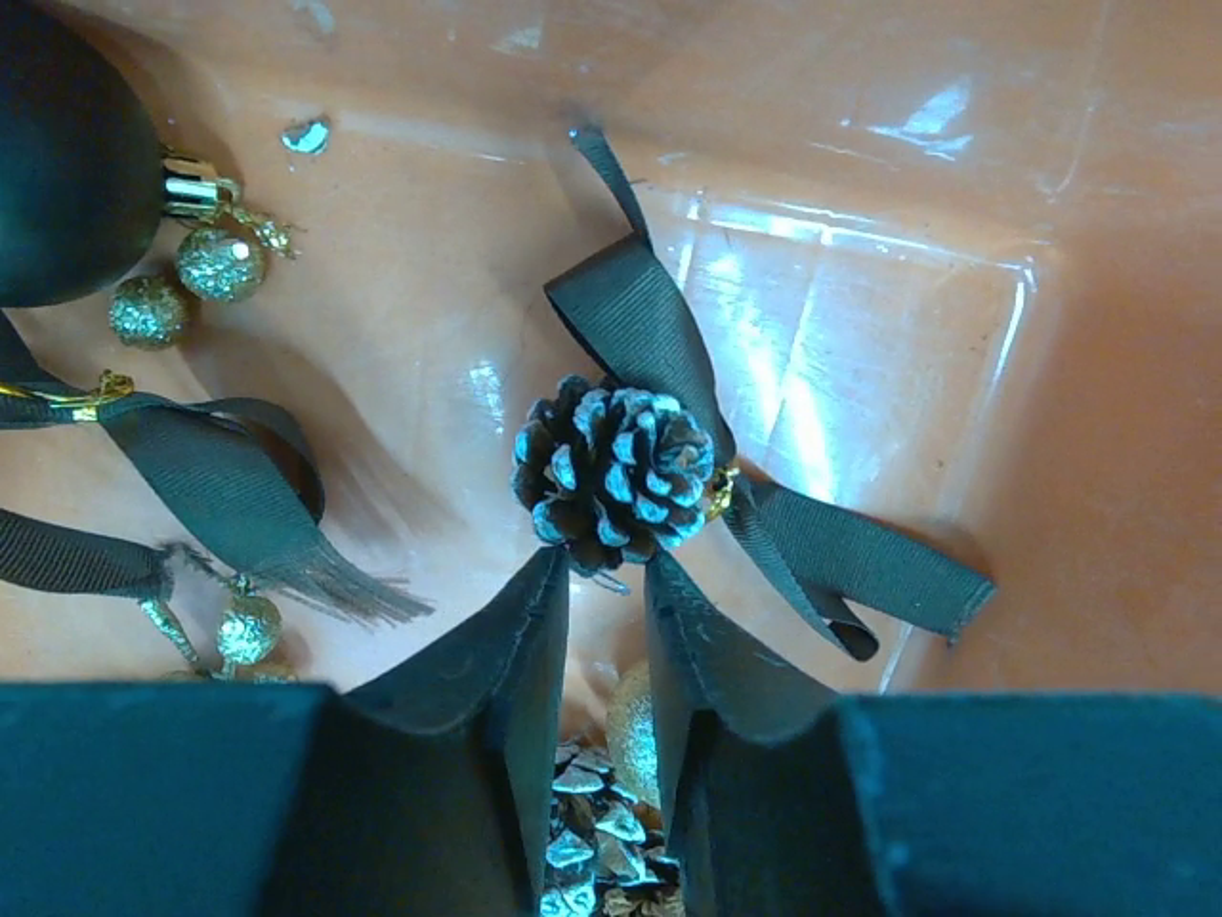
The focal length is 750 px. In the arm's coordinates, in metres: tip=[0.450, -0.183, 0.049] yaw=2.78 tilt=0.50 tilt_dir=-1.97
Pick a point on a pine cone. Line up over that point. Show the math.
Pine cone: at (613, 472)
Going straight down, the gripper lands at: (604, 562)
Error right in the image ~ 0.001 m
Error up in the image ~ 0.022 m
Image right, in the arm's axes = (cos(yaw), sin(yaw)) = (cos(2.78), sin(2.78)) = (-0.935, 0.354)
Image up, in the arm's axes = (-sin(yaw), cos(yaw)) = (-0.354, -0.935)
Move = error right * image right + error up * image up = 0.001 * (-0.935, 0.354) + 0.022 * (-0.354, -0.935) = (-0.009, -0.020) m
Target = tip + move = (0.450, -0.183) + (-0.009, -0.020) = (0.441, -0.203) m
Distance to move = sqrt((-0.009)**2 + (-0.020)**2) = 0.022 m
Lined up to begin with (within 0.02 m)? 0.022 >= 0.02, so no
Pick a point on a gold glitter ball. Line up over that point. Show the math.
Gold glitter ball: at (222, 262)
Going straight down, the gripper lands at: (604, 562)
Error right in the image ~ -0.074 m
Error up in the image ~ 0.057 m
Image right, in the arm's axes = (cos(yaw), sin(yaw)) = (cos(2.78), sin(2.78)) = (-0.935, 0.354)
Image up, in the arm's axes = (-sin(yaw), cos(yaw)) = (-0.354, -0.935)
Move = error right * image right + error up * image up = -0.074 * (-0.935, 0.354) + 0.057 * (-0.354, -0.935) = (0.049, -0.079) m
Target = tip + move = (0.450, -0.183) + (0.049, -0.079) = (0.499, -0.262) m
Distance to move = sqrt(0.049**2 + (-0.079)**2) = 0.093 m
Lined up to begin with (within 0.02 m)? 0.093 >= 0.02, so no
